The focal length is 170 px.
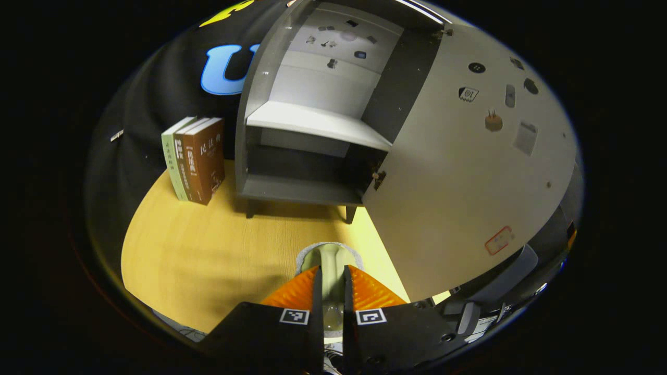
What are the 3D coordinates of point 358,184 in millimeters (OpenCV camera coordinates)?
(88, -21, 528)

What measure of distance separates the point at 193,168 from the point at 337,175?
0.459 m

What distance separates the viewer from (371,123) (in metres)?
0.521

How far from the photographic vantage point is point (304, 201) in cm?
42.0

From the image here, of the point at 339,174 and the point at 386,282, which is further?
the point at 339,174

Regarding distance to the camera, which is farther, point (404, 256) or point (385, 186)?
point (385, 186)

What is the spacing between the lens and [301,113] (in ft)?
1.295

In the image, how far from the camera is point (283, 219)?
1.636 feet

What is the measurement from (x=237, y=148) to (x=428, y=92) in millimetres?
443

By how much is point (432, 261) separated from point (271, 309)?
28.3 centimetres

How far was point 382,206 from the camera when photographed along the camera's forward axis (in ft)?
1.295

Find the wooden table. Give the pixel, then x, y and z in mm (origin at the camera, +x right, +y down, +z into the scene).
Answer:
(209, 250), at (-317, 178, 321)

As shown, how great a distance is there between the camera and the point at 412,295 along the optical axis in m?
0.246

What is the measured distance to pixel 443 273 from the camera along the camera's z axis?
0.203 meters

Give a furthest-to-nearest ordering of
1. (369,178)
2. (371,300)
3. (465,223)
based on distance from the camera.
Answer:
(369,178) → (465,223) → (371,300)

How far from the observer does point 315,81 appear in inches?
18.05

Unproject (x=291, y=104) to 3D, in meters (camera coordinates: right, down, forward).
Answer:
(-0.135, -0.326, 0.480)

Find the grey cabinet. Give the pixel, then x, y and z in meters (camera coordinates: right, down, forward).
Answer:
(308,129), at (-0.046, -0.137, 0.310)

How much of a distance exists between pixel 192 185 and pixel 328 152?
20.73 inches
